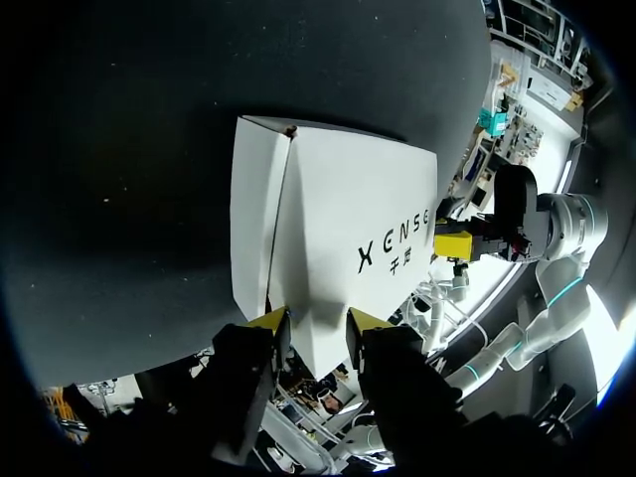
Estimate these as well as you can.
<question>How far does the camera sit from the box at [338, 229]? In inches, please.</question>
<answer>3.9in</answer>
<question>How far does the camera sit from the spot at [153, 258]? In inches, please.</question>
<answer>3.6in</answer>
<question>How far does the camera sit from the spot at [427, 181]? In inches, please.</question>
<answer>7.0in</answer>
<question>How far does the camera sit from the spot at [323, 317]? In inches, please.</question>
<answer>4.3in</answer>
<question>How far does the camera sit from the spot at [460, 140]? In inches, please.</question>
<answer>15.5in</answer>
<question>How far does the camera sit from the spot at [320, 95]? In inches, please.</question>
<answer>4.2in</answer>
